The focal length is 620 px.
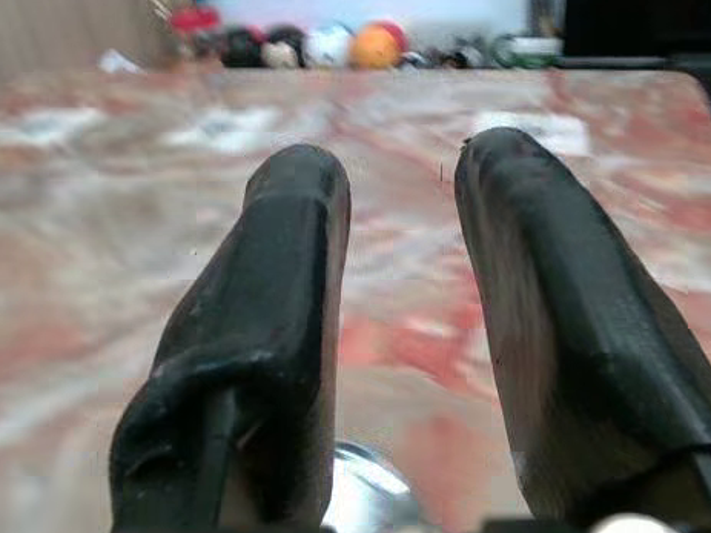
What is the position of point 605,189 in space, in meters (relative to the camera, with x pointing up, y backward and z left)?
(0.056, -0.434, -0.180)

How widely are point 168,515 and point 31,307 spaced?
0.354 metres

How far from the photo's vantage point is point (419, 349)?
308mm

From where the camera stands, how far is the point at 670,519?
0.065m

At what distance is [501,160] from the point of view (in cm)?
8.8

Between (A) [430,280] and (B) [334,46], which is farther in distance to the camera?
(B) [334,46]

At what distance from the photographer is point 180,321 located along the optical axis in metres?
0.074

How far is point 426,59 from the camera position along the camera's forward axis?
3.858 feet

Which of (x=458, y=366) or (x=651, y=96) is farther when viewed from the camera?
(x=651, y=96)

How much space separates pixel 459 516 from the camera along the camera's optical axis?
0.226 meters

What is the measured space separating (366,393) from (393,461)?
0.041m

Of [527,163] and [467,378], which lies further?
[467,378]

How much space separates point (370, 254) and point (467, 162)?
28.8 centimetres

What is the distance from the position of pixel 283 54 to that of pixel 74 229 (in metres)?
0.864

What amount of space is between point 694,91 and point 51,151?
25.02 inches

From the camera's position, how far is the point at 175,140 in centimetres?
59.8

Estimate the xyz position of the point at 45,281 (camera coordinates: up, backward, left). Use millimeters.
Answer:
(-9, -400, 196)

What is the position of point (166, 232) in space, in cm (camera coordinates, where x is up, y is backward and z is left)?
(2.4, -43.9, 13.3)

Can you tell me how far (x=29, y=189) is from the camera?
531mm

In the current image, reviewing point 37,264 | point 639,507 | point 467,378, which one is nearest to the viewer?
point 639,507

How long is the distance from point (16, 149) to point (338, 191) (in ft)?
2.087

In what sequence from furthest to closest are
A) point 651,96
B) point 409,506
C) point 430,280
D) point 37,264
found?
point 651,96, point 37,264, point 430,280, point 409,506

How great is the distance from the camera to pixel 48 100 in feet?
2.548
